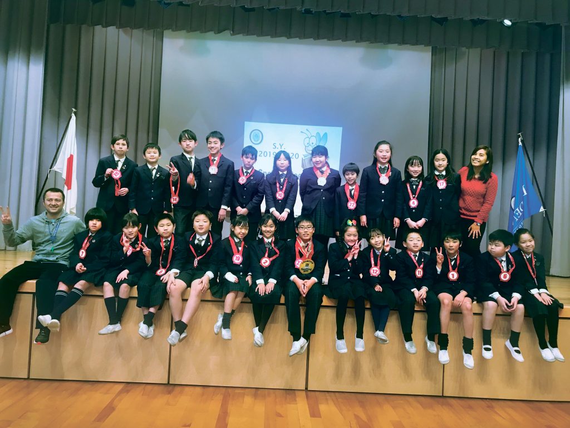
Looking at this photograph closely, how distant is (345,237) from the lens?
3.59 metres

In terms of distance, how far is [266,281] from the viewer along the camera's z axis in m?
3.47

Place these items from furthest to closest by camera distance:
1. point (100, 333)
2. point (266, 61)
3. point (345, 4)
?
point (266, 61) > point (345, 4) > point (100, 333)

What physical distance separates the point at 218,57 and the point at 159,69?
0.97 metres

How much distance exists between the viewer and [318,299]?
10.9 ft

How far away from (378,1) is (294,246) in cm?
350

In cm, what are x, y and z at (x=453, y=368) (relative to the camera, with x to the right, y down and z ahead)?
(126, 115, 337)

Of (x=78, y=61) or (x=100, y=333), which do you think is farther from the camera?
(x=78, y=61)

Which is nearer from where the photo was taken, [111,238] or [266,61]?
[111,238]

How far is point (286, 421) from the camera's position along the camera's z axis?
2721 millimetres

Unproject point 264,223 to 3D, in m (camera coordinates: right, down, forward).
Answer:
(-0.16, 0.08, 3.57)

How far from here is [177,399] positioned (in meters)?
3.03

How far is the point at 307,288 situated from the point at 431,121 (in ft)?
16.7

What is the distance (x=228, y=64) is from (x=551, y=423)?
6.10 metres

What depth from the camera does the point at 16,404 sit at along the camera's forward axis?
2.78 metres

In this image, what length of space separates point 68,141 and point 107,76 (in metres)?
1.37

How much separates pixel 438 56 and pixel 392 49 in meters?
0.83

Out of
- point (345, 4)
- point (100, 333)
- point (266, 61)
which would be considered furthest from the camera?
point (266, 61)

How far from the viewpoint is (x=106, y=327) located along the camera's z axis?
321cm

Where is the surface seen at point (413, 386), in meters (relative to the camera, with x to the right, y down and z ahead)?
(0.96, 1.28, 3.35)

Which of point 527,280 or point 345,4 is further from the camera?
point 345,4

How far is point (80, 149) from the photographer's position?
7148 mm

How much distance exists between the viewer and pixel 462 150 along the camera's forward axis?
24.6 ft
